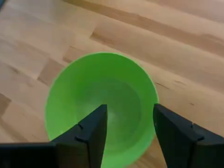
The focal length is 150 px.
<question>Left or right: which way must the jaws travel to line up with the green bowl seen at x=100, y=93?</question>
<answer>left</answer>
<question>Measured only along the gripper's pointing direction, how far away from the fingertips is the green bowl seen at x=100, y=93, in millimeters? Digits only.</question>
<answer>91</answer>
